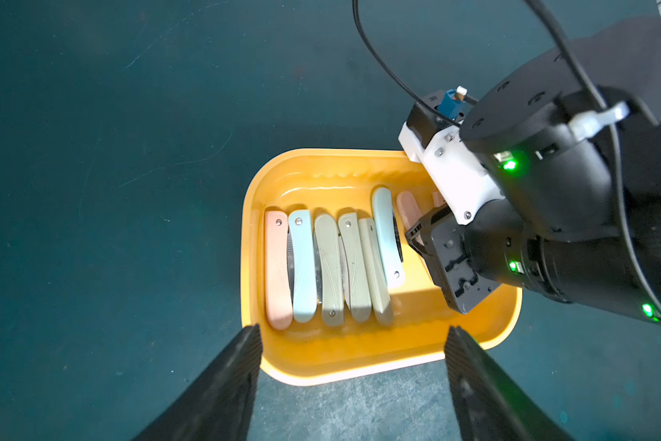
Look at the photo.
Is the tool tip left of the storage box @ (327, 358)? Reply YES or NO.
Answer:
NO
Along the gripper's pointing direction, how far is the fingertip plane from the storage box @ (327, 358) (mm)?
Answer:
72 millimeters
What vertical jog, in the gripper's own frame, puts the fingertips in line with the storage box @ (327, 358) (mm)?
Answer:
down: 116 millimeters
